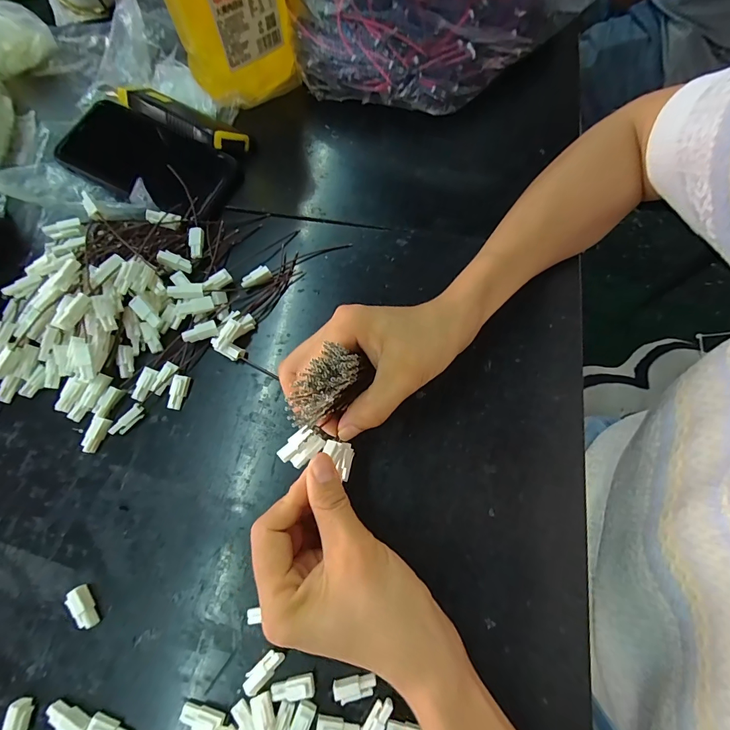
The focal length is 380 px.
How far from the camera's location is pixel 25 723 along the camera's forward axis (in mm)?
223

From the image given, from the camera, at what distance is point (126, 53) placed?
0.37 meters

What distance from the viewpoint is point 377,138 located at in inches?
14.23

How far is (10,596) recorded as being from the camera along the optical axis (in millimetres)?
247

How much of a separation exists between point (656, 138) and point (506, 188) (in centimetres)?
10.7

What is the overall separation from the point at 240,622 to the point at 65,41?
0.56 m

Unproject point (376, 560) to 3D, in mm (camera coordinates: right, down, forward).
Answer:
(6, 95, 185)

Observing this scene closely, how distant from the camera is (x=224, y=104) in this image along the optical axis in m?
0.36

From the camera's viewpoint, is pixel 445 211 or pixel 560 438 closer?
pixel 560 438

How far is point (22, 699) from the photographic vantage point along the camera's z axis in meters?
0.23

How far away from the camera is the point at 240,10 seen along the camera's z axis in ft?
1.00

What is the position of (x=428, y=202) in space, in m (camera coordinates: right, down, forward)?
(0.056, -0.144, 0.334)

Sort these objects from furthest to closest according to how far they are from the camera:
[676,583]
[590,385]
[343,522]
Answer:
[590,385] → [676,583] → [343,522]

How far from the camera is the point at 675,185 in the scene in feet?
0.84

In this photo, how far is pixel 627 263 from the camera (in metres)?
1.15

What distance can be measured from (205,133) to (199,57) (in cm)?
7.0

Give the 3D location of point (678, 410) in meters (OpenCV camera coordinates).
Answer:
(0.219, 0.032, 0.264)

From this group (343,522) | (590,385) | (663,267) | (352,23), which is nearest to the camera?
(343,522)

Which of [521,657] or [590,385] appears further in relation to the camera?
[590,385]

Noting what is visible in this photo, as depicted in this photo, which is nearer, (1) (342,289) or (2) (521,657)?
(2) (521,657)

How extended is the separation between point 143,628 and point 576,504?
0.969 feet

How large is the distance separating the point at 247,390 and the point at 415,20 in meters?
0.34

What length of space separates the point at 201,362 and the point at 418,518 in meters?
0.20
